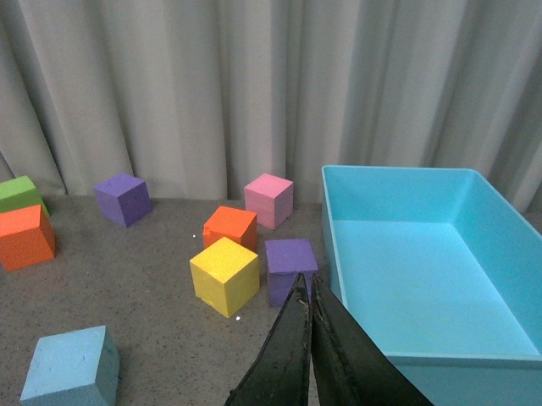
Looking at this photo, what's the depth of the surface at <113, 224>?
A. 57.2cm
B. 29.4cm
A. 57.2cm

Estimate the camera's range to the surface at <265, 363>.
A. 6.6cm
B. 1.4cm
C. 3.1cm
A. 6.6cm

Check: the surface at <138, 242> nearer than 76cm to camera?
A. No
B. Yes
B. Yes

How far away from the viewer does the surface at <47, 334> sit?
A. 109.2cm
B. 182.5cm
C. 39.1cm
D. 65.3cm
C. 39.1cm

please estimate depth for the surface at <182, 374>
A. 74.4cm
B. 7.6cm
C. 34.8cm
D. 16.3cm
C. 34.8cm

